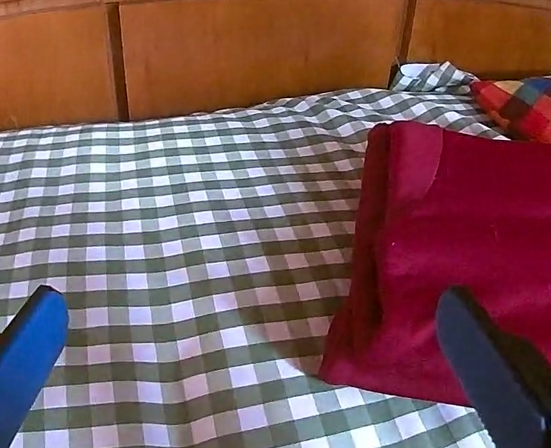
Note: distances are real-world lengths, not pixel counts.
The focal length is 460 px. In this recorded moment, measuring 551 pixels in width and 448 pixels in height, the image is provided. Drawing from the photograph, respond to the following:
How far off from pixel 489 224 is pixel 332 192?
0.514ft

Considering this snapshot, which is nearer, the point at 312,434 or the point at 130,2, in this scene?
the point at 312,434

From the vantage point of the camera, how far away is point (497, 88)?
52.8 cm

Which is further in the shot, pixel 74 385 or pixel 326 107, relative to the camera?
pixel 326 107

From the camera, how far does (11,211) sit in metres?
0.362

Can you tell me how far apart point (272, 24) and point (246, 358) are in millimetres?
407

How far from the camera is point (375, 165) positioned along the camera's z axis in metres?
0.381

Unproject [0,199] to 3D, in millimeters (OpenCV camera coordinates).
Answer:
(-255, -16, 370)

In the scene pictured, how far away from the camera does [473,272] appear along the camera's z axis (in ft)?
0.904

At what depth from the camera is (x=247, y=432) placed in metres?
0.245

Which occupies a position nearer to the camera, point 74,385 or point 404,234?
point 74,385

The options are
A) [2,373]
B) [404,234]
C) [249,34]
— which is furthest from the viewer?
[249,34]

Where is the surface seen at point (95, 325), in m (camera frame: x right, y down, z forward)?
(-0.120, 0.072, 0.288)

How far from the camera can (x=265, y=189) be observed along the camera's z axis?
41.8cm

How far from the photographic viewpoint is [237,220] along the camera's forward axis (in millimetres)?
383

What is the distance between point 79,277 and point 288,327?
0.156m

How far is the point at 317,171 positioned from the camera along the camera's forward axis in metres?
0.445

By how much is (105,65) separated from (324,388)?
43.2 centimetres

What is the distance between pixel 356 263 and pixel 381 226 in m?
0.032

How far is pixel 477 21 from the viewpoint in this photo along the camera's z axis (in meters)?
0.595

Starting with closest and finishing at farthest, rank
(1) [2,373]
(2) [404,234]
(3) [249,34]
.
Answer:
(1) [2,373], (2) [404,234], (3) [249,34]

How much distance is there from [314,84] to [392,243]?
14.48 inches

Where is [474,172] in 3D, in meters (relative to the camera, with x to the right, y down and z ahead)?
(0.166, -0.039, 0.354)
